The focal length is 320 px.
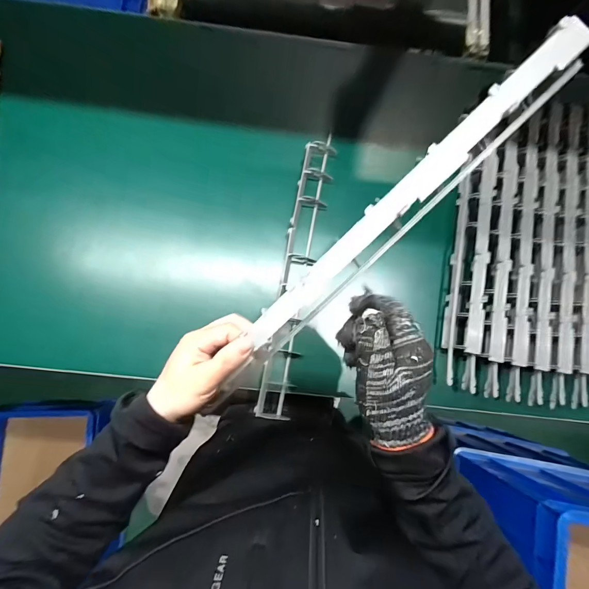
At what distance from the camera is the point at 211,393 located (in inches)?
11.30

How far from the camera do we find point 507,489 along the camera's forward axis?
0.56 meters

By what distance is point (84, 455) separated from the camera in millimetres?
291

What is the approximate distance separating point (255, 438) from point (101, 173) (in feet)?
1.63

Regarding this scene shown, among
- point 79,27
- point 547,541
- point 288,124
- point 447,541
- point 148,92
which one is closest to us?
point 447,541

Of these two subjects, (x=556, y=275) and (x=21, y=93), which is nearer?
(x=556, y=275)

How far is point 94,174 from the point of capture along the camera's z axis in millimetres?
532

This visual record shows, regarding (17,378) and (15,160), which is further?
(17,378)

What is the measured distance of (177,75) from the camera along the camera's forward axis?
652mm

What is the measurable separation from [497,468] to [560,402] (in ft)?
0.94

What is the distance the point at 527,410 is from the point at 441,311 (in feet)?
0.60

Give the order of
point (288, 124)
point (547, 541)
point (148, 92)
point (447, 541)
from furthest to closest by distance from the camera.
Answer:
1. point (288, 124)
2. point (148, 92)
3. point (547, 541)
4. point (447, 541)

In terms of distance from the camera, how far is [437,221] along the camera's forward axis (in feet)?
1.75

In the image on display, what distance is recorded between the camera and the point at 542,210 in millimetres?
487

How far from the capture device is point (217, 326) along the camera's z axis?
311 mm

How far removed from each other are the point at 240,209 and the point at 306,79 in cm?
39.7

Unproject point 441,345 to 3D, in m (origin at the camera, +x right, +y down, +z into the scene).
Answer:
(0.224, 0.079, 0.494)

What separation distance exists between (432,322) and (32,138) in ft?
2.30

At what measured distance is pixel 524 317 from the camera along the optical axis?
1.513 ft

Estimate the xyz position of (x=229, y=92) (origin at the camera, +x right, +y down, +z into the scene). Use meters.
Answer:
(-0.144, -0.446, 0.712)

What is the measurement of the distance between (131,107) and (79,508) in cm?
66.7

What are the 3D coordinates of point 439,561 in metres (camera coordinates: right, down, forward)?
(0.115, 0.212, 0.257)
